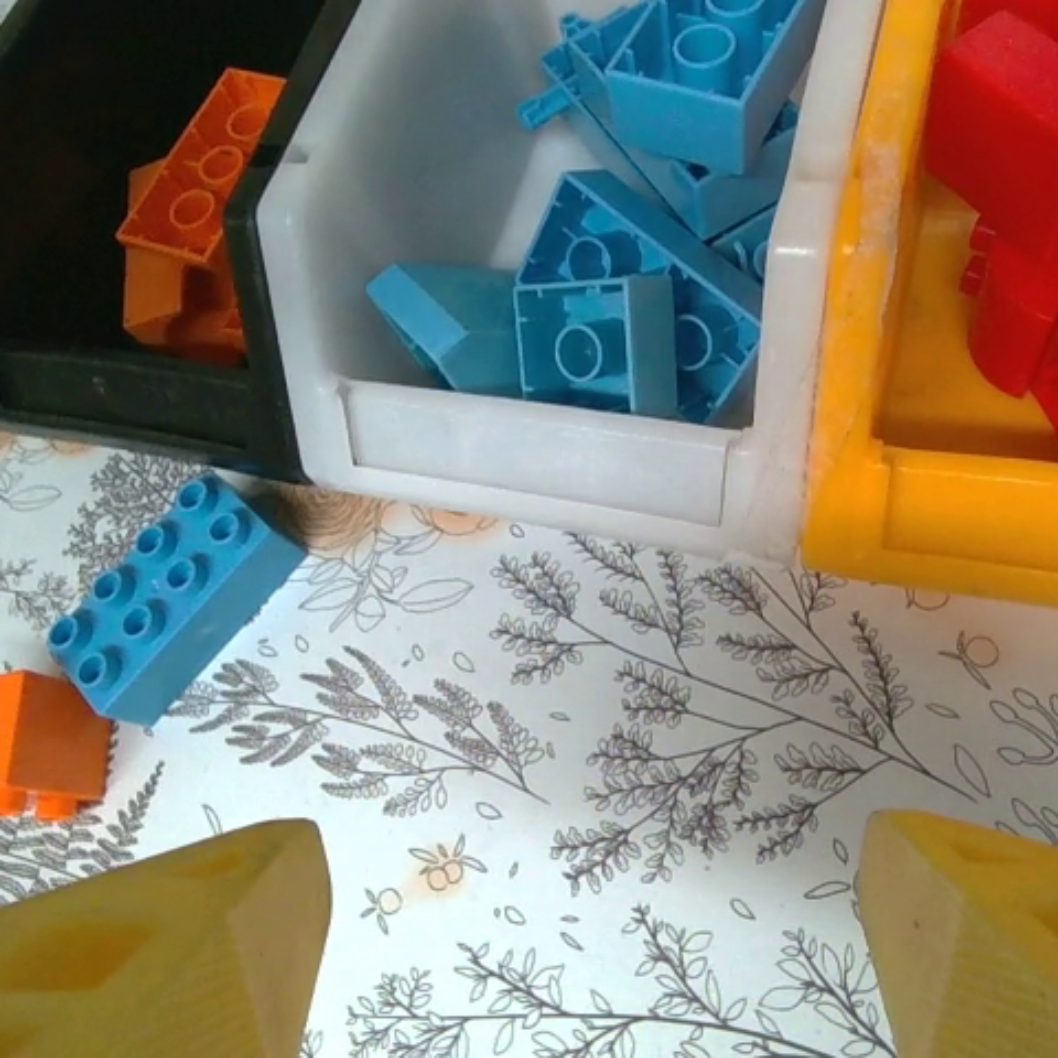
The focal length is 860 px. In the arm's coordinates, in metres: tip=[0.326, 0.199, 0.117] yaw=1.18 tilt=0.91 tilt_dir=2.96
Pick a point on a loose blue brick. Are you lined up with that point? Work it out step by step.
Loose blue brick: at (170, 594)
Spot straight below the gripper: (717, 895)
Gap right in the image: about -0.134 m
Gap up in the image: about 0.075 m
Image right, in the arm's axes = (cos(yaw), sin(yaw)) = (cos(1.18), sin(1.18)) = (0.381, 0.925)
Image up, in the arm's axes = (-sin(yaw), cos(yaw)) = (-0.925, 0.381)
Move = gap right * image right + gap up * image up = -0.134 * (0.381, 0.925) + 0.075 * (-0.925, 0.381) = (-0.120, -0.095) m
Target = tip + move = (0.326, 0.199) + (-0.120, -0.095) = (0.206, 0.104) m
Length of the move = sqrt((-0.120)^2 + (-0.095)^2) = 0.153 m
Lined up (within 0.02 m)? 0.153 >= 0.02, so no
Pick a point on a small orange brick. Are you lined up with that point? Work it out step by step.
Small orange brick: at (14, 746)
Spot straight below the gripper: (717, 895)
Gap right in the image: about -0.162 m
Gap up in the image: about 0.035 m
Image right, in the arm's axes = (cos(yaw), sin(yaw)) = (cos(1.18), sin(1.18)) = (0.381, 0.925)
Image up, in the arm's axes = (-sin(yaw), cos(yaw)) = (-0.925, 0.381)
Move = gap right * image right + gap up * image up = -0.162 * (0.381, 0.925) + 0.035 * (-0.925, 0.381) = (-0.094, -0.137) m
Target = tip + move = (0.326, 0.199) + (-0.094, -0.137) = (0.232, 0.062) m
Length of the move = sqrt((-0.094)^2 + (-0.137)^2) = 0.166 m
Lined up (within 0.02 m)? 0.166 >= 0.02, so no
